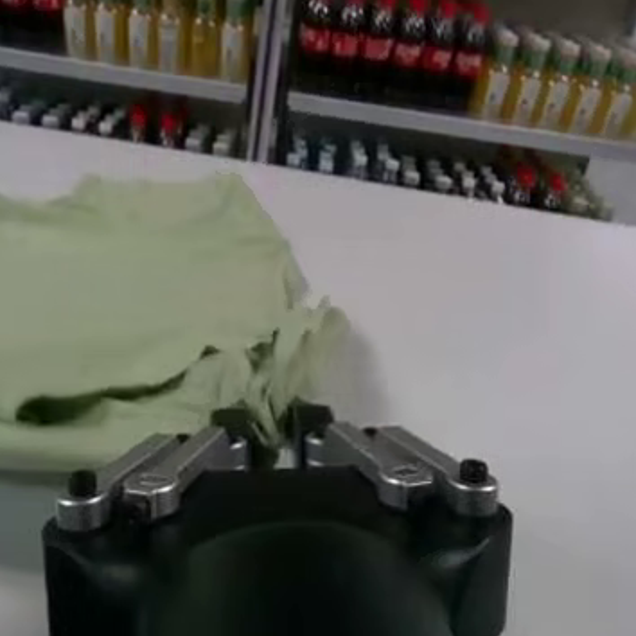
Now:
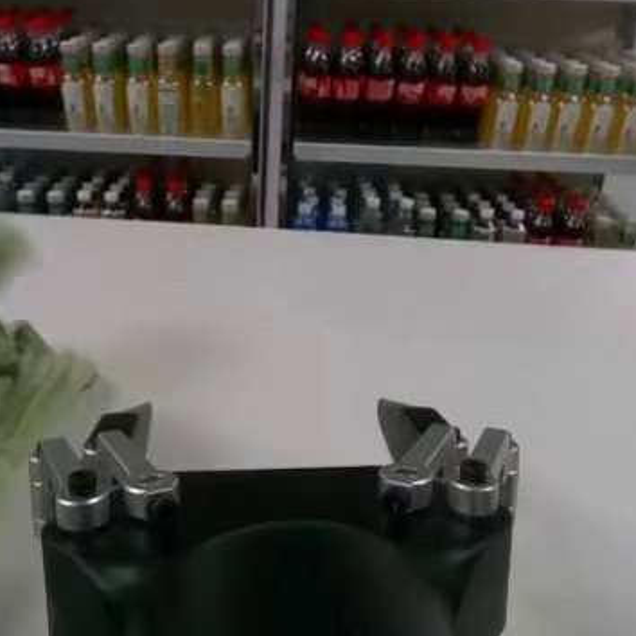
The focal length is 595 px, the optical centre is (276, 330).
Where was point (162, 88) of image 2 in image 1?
[164, 24]
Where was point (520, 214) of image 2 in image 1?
[500, 187]
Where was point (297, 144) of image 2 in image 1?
[291, 94]
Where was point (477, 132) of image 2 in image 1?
[467, 101]
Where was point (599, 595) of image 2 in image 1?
[449, 455]
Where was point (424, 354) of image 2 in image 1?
[358, 276]
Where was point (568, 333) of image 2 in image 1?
[490, 274]
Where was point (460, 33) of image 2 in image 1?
[463, 0]
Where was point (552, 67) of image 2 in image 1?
[546, 44]
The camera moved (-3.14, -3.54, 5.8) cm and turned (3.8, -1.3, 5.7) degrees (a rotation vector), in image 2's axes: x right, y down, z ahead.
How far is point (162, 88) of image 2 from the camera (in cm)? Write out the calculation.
Match in image 1: (164, 24)
Lens distortion: small
Without the rotation = (164, 24) rotated by (-3.8, 1.3, -5.7) degrees = (154, 85)
Parallax in x = 154 − 162 = -8 px, too small to triangulate
Depth by eye ≈ 133.0 cm
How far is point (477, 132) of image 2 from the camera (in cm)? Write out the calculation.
Match in image 1: (467, 101)
Lens distortion: small
Without the rotation = (467, 101) rotated by (-3.8, 1.3, -5.7) degrees = (456, 126)
Parallax in x = 456 − 477 = -21 px
Pixels from centre = 456 − 276 = 180 px
Depth = (focal length × move right − pixels from centre × move ahead) / parallax = (595 × (-3.14) − 180 × 5.8) / (-21) = (-1868.3 − 1044) / (-21) = -2912.3 / (-21) = 138.7 cm
